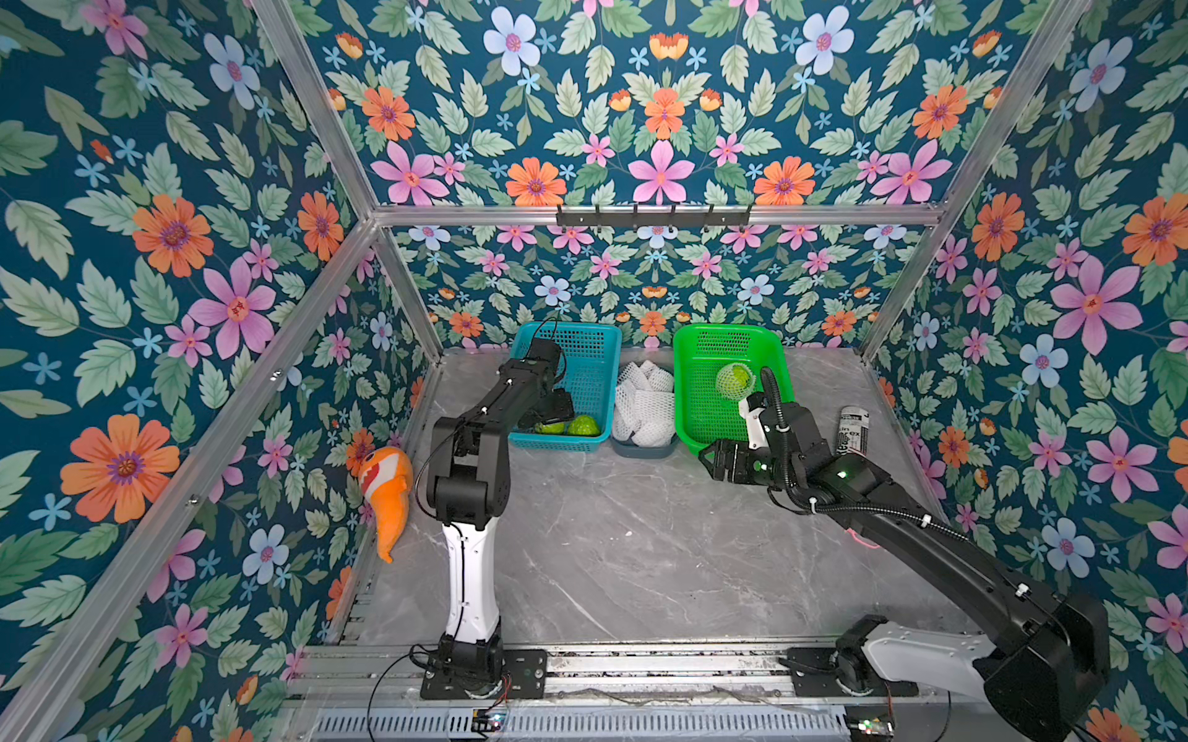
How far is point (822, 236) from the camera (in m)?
1.011
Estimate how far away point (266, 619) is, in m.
0.709
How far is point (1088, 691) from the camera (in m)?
0.427
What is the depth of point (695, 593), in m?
0.839
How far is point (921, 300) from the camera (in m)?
1.055
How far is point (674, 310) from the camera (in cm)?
116.3
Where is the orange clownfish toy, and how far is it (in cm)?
(387, 493), 88.4 cm
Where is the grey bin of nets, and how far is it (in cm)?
(622, 449), 101.1 cm
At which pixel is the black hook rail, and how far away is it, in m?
(635, 218), 0.935 m
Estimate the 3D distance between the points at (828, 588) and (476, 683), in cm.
63.0
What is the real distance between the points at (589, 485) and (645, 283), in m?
0.498
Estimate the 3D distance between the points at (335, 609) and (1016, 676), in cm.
103.0
